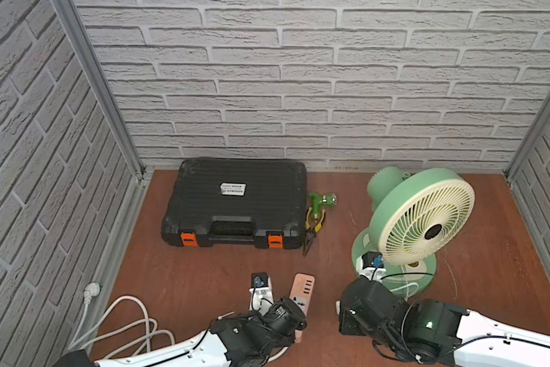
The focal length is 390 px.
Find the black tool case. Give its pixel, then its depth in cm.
(209, 202), 105.3 cm
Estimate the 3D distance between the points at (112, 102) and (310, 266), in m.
0.688
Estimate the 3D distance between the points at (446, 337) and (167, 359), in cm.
36.8
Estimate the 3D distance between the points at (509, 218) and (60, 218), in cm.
115.4
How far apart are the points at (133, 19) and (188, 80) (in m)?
0.182
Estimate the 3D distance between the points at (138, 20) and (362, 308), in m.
0.818
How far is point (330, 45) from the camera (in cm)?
95.6
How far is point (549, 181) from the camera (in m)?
1.086
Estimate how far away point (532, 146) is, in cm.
114.7
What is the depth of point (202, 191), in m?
1.081
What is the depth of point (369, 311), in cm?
57.0
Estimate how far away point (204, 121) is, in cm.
113.2
